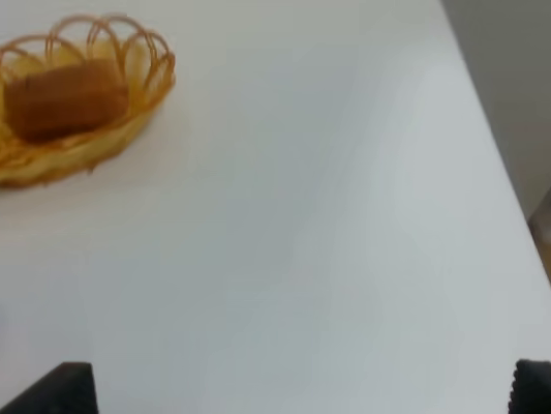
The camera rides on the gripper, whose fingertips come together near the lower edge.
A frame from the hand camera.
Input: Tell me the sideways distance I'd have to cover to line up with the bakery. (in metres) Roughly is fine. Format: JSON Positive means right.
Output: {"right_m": -0.14}
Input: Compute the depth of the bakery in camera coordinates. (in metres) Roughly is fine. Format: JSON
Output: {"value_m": 0.40}
